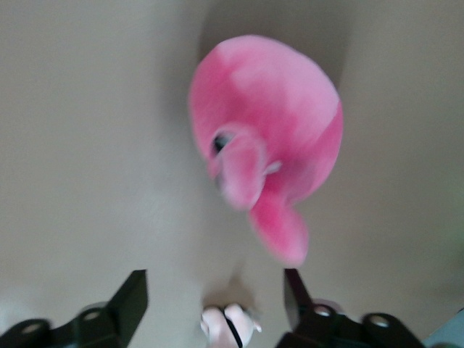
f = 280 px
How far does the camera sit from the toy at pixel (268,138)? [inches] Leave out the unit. 8.8
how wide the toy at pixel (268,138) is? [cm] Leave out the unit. 14.3
